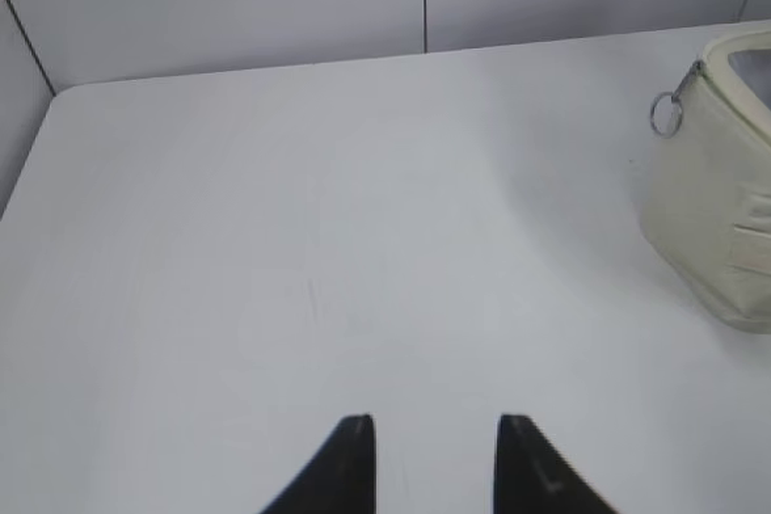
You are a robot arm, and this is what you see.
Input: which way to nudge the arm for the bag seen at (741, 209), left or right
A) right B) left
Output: A) right
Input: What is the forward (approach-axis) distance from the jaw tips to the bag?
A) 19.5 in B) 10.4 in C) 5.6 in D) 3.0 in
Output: B) 10.4 in
